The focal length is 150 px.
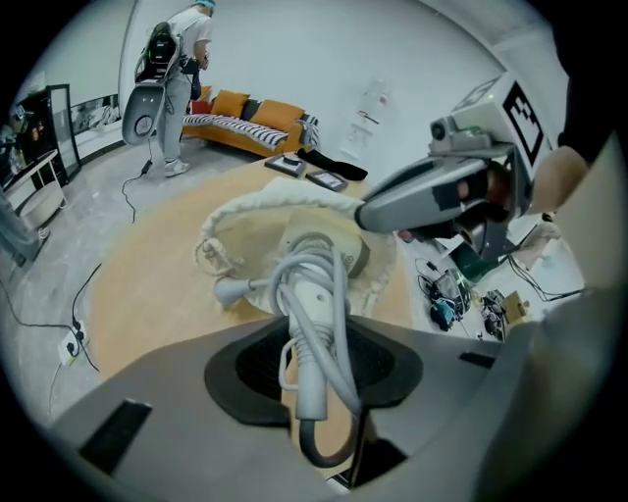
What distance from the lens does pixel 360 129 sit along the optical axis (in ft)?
3.850

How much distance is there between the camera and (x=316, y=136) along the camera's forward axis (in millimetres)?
1398

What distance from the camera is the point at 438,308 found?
861 mm

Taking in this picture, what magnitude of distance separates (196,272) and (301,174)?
0.429 m

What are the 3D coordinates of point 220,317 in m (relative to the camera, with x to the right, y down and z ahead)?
(-0.097, 0.075, 0.133)

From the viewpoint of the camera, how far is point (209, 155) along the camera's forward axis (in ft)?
4.055

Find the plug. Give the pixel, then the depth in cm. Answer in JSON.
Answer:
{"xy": [227, 289], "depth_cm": 12.5}

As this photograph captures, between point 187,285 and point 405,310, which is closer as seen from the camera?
point 187,285

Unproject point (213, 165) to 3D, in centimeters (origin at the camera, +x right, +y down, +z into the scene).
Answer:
(-92.4, -76.3, 113.0)

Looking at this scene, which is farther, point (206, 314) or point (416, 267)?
point (416, 267)

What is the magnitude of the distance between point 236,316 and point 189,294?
0.196ft

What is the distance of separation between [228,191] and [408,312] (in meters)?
0.433

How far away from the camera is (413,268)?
117.1 centimetres

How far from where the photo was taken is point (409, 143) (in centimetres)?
131.0

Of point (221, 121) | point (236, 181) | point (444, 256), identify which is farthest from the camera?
point (444, 256)

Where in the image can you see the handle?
(317, 333)

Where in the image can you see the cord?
(293, 285)

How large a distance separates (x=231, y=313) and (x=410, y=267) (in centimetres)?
140.9

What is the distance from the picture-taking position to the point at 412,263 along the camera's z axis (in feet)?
4.000

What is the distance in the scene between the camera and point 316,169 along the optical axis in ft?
1.831

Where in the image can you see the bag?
(293, 221)
